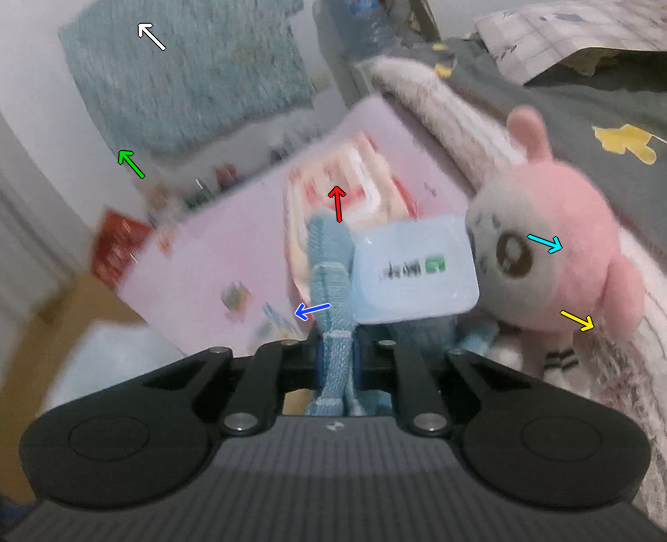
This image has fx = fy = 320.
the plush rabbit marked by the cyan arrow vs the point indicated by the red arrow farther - The point indicated by the red arrow.
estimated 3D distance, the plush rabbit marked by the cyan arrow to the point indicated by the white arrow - 74.0 in.
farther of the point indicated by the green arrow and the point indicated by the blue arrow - The point indicated by the green arrow.
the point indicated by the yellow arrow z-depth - 4.5 in.
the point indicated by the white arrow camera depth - 40.9 in.
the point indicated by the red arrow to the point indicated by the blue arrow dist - 4.7 in.
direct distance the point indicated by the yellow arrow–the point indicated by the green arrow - 80.5 in.
